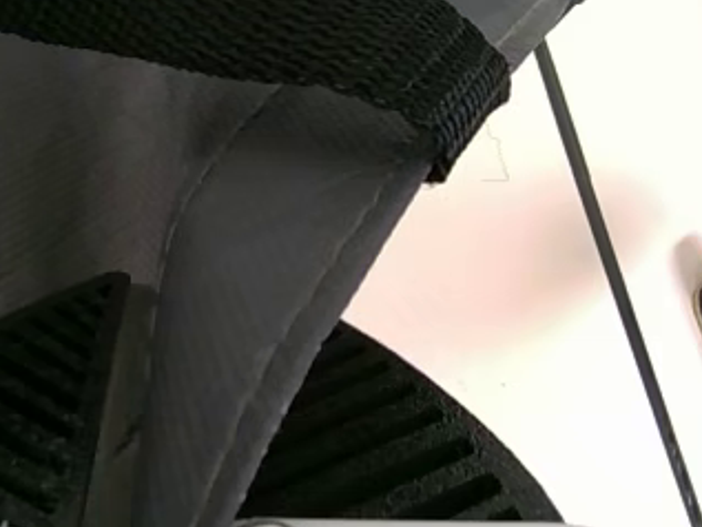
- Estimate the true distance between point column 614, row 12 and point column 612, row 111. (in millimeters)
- Approximately 83mm.
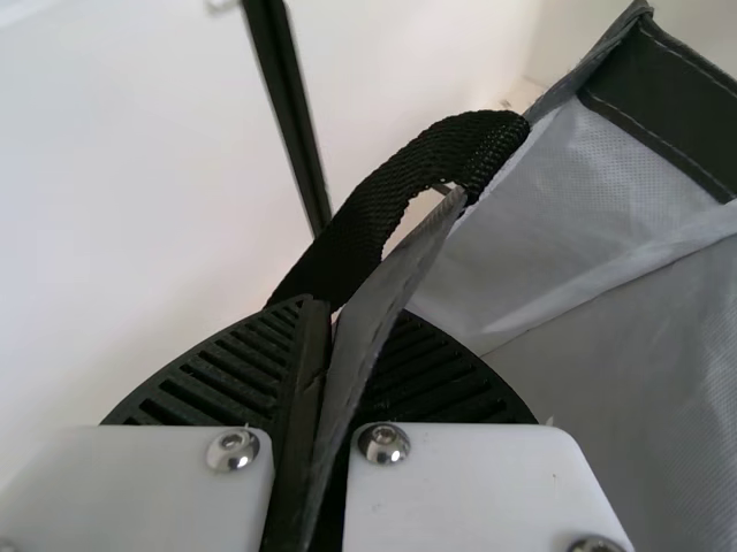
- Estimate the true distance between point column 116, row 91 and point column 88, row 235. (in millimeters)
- Approximately 126mm.
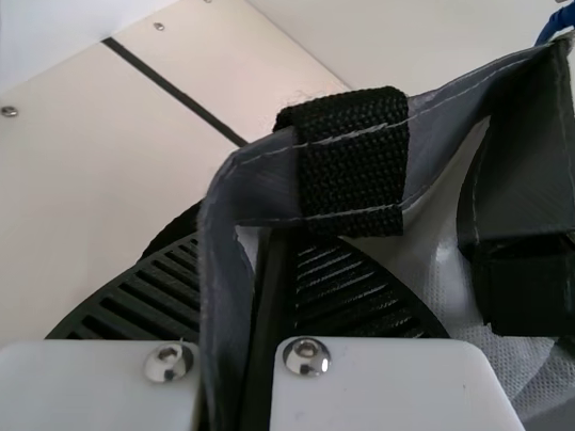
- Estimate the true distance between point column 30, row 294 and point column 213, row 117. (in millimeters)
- Approximately 299mm.
